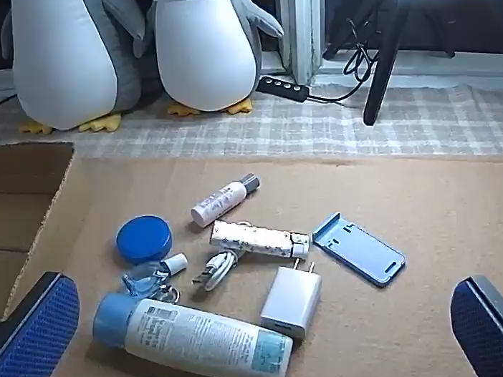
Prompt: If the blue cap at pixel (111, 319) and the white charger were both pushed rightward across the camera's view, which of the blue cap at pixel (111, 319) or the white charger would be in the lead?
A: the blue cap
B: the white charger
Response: B

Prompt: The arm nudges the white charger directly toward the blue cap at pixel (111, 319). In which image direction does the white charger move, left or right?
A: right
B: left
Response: B

